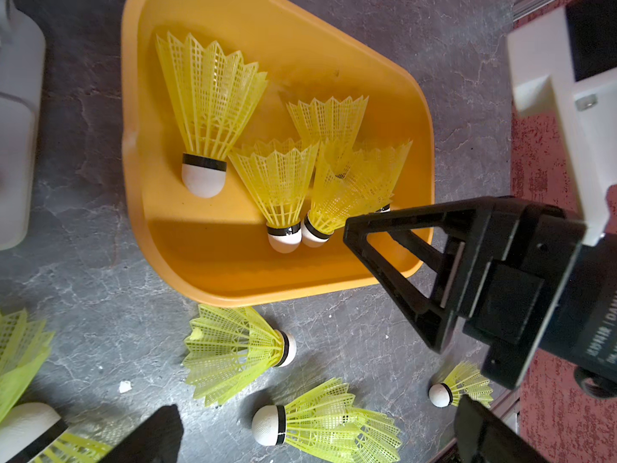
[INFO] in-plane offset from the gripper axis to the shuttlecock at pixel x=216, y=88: 5.7cm to the left / 9.3cm up
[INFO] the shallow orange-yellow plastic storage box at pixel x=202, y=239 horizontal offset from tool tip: 8.2cm to the left
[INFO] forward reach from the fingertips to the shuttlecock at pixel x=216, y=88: 11.9cm
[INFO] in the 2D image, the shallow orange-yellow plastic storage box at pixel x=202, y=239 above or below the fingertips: above
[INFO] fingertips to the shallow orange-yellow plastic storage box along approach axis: 12.3cm
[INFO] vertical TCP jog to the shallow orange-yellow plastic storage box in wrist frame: 0.5cm up
